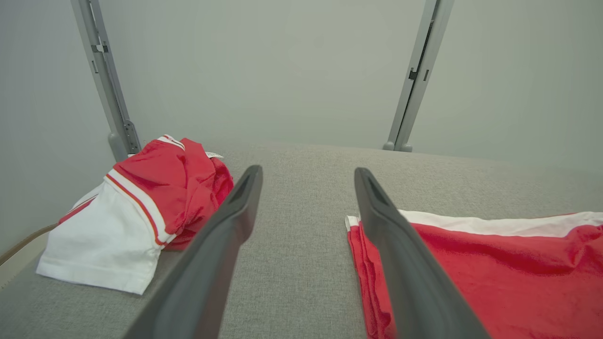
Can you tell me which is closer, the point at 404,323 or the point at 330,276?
the point at 404,323

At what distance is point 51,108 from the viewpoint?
51.2cm

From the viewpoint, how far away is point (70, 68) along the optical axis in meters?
0.550

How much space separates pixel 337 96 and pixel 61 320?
2.493ft

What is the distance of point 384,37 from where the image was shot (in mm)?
678

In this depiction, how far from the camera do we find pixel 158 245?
20.4cm

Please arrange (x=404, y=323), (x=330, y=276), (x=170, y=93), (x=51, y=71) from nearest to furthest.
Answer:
(x=404, y=323), (x=330, y=276), (x=51, y=71), (x=170, y=93)

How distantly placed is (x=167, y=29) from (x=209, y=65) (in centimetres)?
15.3

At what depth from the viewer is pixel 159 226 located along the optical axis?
0.225 meters

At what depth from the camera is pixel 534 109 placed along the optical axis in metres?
0.749

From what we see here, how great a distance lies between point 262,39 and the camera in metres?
0.691

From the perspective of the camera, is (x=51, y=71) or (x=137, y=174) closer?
(x=137, y=174)

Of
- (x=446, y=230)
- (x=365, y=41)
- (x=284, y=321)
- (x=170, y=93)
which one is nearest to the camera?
(x=284, y=321)

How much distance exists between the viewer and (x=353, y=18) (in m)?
0.656

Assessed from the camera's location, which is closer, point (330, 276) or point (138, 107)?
point (330, 276)

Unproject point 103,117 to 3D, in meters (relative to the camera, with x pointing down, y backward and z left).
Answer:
(-0.136, -0.670, 0.588)

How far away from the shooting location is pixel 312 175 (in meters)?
0.374

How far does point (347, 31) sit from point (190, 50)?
48.7 centimetres

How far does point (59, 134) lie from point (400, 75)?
3.123 ft

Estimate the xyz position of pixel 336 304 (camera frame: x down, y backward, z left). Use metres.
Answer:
(0.130, -0.208, -0.033)

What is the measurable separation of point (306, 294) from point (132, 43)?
0.880m

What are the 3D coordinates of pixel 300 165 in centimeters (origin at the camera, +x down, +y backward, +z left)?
(0.5, -39.9, 0.0)

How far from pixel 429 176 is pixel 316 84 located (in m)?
0.482
